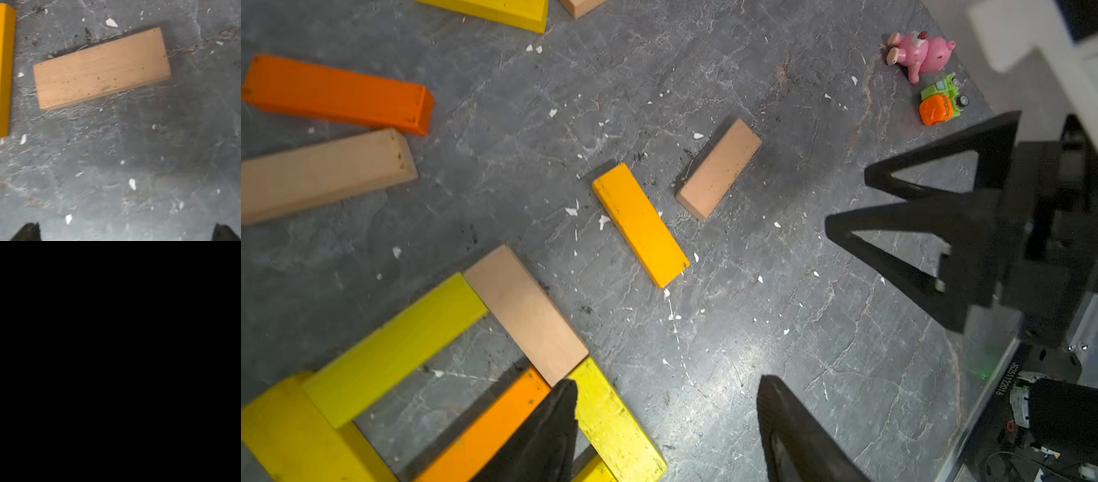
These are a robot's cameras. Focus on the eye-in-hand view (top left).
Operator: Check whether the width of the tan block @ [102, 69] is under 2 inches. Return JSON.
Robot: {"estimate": true}
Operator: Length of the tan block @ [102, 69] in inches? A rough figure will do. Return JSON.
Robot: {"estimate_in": 4}
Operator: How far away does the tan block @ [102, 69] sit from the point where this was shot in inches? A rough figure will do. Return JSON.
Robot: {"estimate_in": 7}
